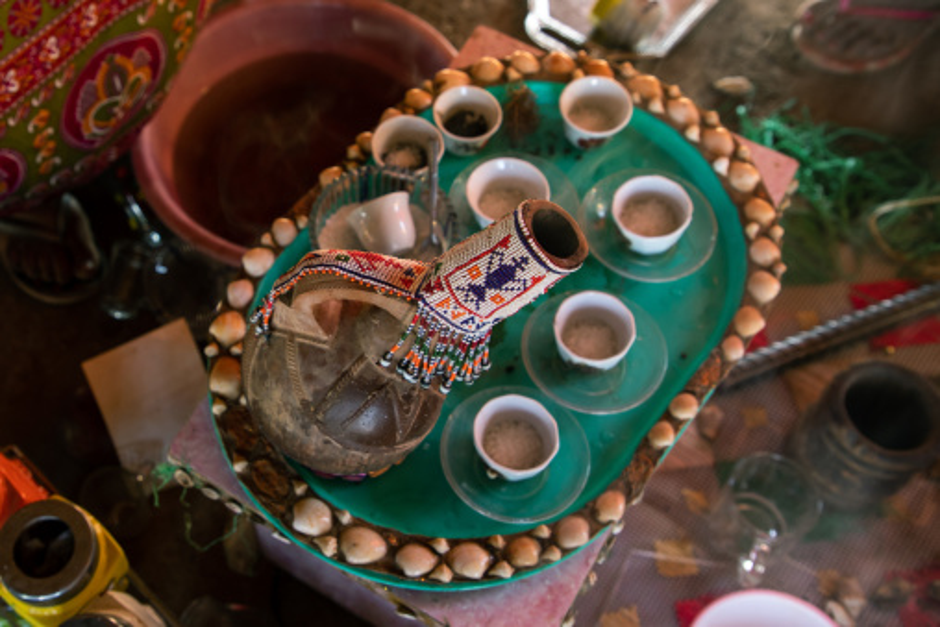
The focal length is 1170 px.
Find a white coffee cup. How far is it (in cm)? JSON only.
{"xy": [515, 437], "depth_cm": 88.8}
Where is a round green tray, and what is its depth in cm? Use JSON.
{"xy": [609, 433], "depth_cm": 91.7}
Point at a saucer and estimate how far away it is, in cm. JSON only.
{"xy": [515, 492], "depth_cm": 87.2}
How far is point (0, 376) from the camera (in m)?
1.282
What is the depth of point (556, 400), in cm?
90.9
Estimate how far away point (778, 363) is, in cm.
129.1
